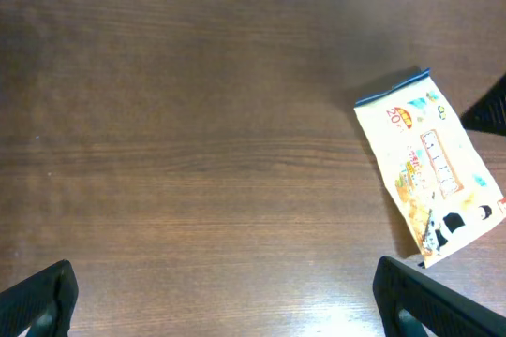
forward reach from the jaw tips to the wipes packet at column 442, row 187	10.3 inches.
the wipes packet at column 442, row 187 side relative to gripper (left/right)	Right.
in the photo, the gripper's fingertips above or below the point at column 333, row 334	Above.
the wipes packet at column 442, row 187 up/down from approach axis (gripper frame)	4.6 inches down.
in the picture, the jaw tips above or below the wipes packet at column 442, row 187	Below.
